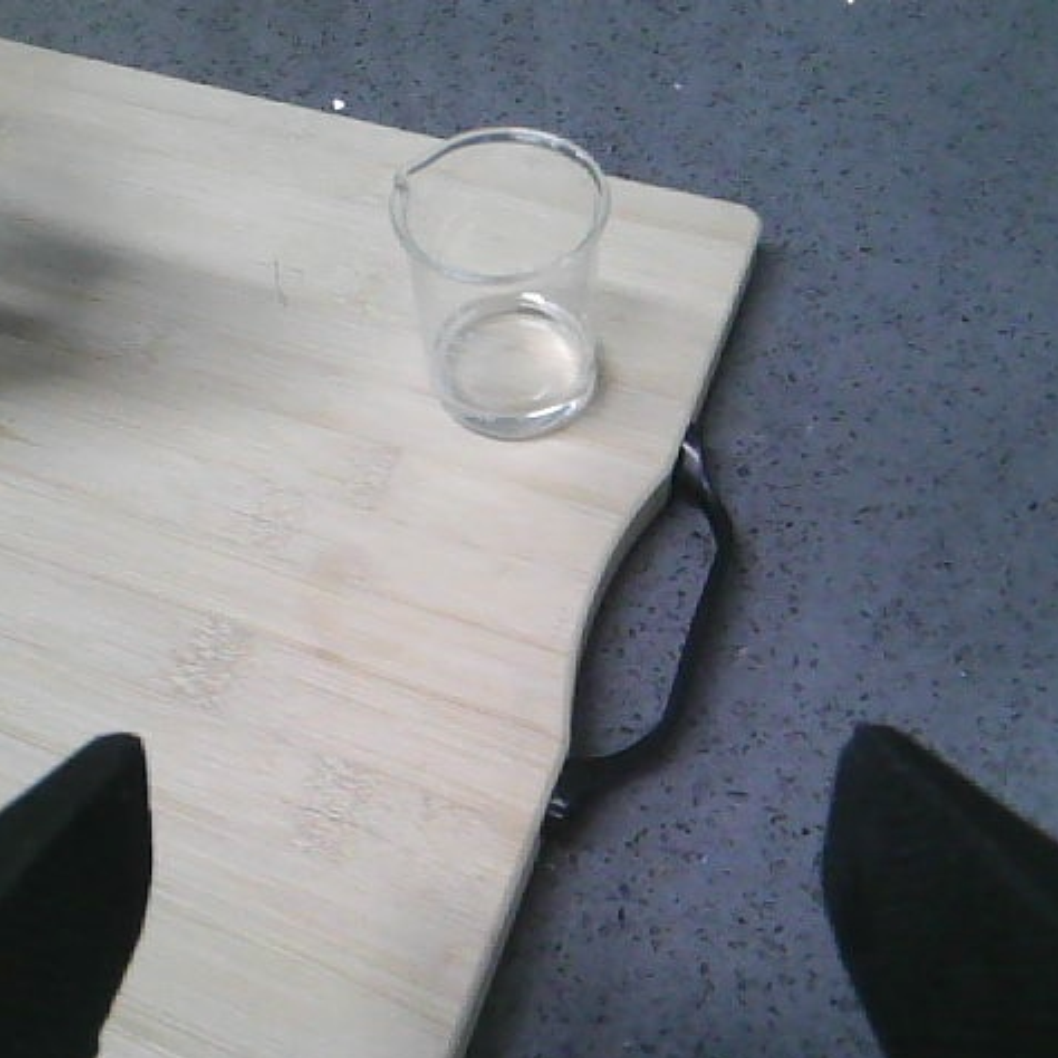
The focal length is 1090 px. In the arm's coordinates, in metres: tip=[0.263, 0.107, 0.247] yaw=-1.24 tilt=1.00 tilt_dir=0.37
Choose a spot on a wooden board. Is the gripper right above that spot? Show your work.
Wooden board: at (164, 496)
Spot straight below the gripper: (561, 1049)
Offset right in the picture ≈ -0.091 m
Offset up in the picture ≈ 0.125 m
Picture right, in the arm's axes = (cos(yaw), sin(yaw)) = (cos(-1.24), sin(-1.24)) = (0.325, -0.946)
Picture up, in the arm's axes = (-sin(yaw), cos(yaw)) = (0.946, 0.325)
Move = offset right × picture right + offset up × picture up = -0.091 × (0.325, -0.946) + 0.125 × (0.946, 0.325) = (0.089, 0.127) m
New position = tip + move = (0.263, 0.107) + (0.089, 0.127) = (0.352, 0.234) m
Distance to move = √(0.089² + 0.127²) = 0.155 m
Lined up (within 0.02 m)? 0.155 ≥ 0.02, so no
